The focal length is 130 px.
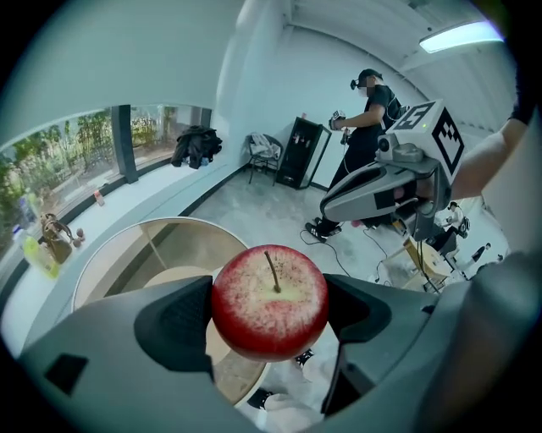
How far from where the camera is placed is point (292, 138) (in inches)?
73.81

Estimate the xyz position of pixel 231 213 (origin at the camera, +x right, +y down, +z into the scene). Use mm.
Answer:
(-404, -30, 1286)

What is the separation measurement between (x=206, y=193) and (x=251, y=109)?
4.536ft

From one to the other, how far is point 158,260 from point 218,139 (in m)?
1.290

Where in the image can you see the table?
[110,262]

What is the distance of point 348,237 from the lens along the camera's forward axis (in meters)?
1.507

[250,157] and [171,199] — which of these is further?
[250,157]

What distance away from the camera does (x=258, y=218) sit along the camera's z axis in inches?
52.52

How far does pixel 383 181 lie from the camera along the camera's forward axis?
0.358 feet

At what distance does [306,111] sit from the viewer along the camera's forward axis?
5.843 ft

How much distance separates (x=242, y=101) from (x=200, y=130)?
66.8 cm

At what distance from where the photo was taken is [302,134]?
6.143 ft

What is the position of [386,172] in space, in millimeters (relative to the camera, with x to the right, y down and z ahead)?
(138, -53, 118)

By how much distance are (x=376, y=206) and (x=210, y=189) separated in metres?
1.500

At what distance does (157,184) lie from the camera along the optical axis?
0.680m

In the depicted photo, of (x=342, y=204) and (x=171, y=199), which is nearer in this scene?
(x=342, y=204)

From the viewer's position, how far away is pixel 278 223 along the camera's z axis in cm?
135.6

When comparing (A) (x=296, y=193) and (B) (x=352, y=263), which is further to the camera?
(A) (x=296, y=193)

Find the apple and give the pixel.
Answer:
[270,301]
